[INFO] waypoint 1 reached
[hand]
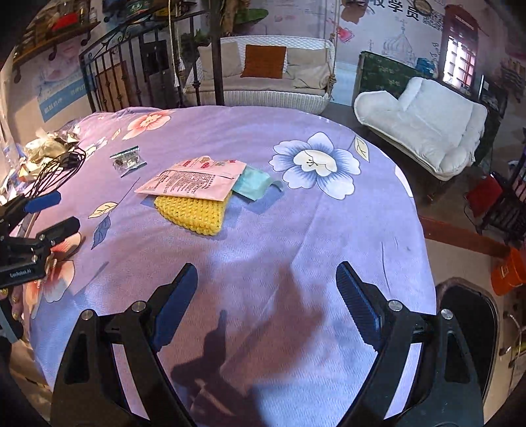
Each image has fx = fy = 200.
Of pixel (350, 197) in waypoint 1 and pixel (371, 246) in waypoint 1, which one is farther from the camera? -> Pixel (350, 197) in waypoint 1
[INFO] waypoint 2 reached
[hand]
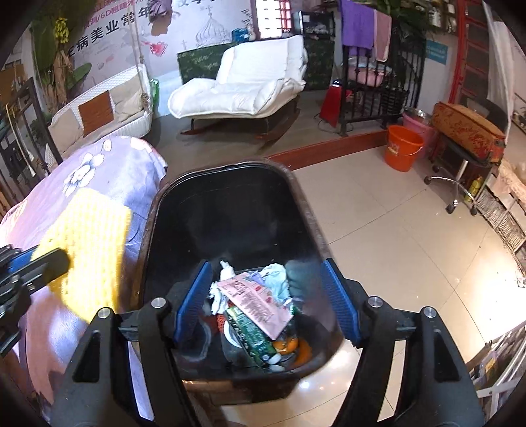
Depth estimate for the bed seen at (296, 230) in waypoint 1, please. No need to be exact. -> 218 mm
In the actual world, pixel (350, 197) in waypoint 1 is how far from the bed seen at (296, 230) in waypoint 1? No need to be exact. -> 94 mm
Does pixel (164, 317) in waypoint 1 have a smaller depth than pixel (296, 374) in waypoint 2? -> Yes
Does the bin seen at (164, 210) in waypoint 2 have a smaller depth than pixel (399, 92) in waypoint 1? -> Yes
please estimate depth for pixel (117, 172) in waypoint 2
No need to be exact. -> 266 mm
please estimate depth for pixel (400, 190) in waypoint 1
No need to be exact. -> 261 mm
